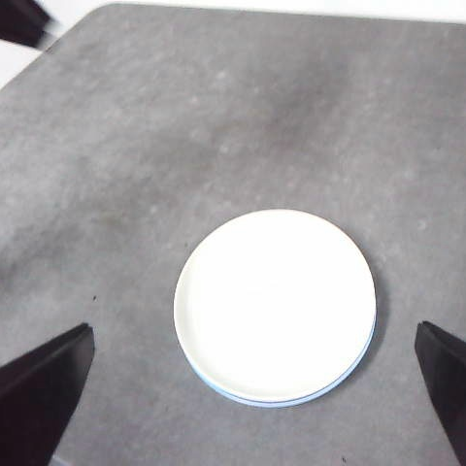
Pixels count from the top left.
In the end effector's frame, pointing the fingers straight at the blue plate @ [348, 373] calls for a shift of 84mm right and 192mm down.
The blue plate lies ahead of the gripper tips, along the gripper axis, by 221mm.
